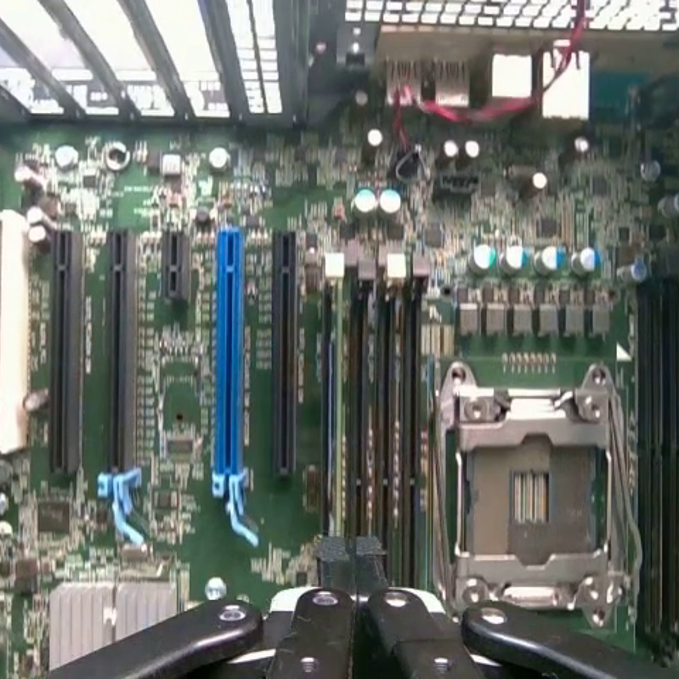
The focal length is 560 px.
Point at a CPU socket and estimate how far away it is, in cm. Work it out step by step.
Location: (526, 488)
Edge pixels: (432, 494), (627, 494)
Apparent size = 627 - 432 = 195 px
Real size: about 7.9 cm
Depth = focal length * real size / apparent size = 560 * 7.9 / 195 = 22.7 cm
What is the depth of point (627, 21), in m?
0.182
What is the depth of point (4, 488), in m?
0.212
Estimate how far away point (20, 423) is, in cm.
20.7
